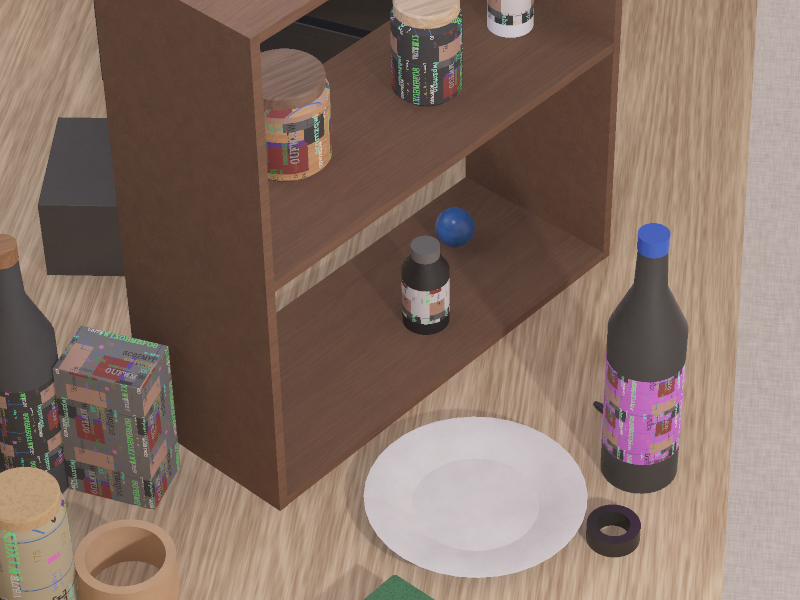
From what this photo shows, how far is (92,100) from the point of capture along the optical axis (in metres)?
3.035

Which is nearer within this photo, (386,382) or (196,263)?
(196,263)

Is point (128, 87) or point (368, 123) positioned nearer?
point (128, 87)

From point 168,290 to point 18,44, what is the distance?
0.758 m

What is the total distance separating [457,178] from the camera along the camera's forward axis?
114.85 inches

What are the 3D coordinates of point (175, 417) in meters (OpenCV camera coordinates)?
(-0.223, 0.117, 2.584)

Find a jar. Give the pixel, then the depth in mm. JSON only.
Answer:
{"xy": [295, 114], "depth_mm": 2403}

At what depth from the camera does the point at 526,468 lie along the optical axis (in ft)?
8.416

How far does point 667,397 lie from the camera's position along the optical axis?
2.466 m

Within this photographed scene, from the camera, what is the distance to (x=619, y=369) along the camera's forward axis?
2.451 metres

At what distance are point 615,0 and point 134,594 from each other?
75.4 centimetres

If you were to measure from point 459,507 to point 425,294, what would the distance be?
252 mm

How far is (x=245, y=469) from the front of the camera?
8.334ft

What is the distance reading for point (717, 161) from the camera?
2934 mm

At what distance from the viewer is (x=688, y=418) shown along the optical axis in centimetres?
262.4

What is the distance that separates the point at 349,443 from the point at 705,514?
14.12 inches

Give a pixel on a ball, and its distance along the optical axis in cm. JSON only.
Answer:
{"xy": [455, 227], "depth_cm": 278.1}

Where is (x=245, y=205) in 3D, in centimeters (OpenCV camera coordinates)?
(-13.6, -8.3, 229.6)

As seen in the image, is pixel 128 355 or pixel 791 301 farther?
pixel 791 301
